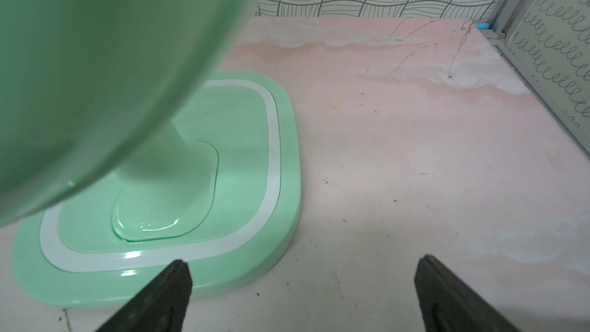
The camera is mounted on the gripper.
Gripper pointing at the green fan at (x=249, y=181) with under 1.8 centimetres of offset from its axis?
No.
Along the approach vector, what's the offset from the TCP to the green fan at (x=249, y=181)?
7.9 centimetres.
